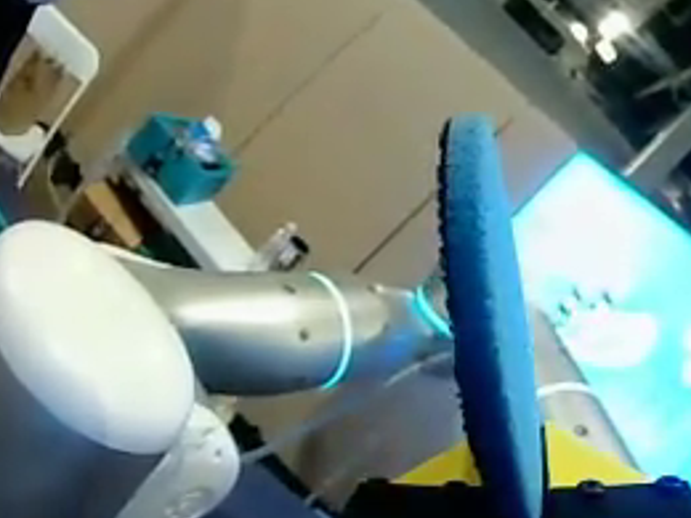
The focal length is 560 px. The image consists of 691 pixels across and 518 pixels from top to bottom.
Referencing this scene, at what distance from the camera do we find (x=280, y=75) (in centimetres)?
239.4

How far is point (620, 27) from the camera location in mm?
6543

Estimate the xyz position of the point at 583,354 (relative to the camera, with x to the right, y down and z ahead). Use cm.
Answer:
(67.8, 29.1, 152.1)

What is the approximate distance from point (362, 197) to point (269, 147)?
1.570 ft

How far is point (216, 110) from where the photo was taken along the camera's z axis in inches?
96.84

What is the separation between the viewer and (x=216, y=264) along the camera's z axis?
5.932 feet

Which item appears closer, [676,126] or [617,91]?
[676,126]

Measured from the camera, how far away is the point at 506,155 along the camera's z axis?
6.878ft

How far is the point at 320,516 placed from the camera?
1.055 meters

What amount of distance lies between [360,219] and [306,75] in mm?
679

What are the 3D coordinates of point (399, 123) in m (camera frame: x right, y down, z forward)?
(0.210, -0.546, 2.236)

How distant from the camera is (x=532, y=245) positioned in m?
1.723

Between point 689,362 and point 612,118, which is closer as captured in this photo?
point 689,362

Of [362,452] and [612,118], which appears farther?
[612,118]

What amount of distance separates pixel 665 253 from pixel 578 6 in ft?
22.785

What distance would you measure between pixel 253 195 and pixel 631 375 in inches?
64.67

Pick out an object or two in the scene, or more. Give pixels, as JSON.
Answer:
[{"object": "insole", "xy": [487, 359]}]

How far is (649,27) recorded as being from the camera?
6012 mm
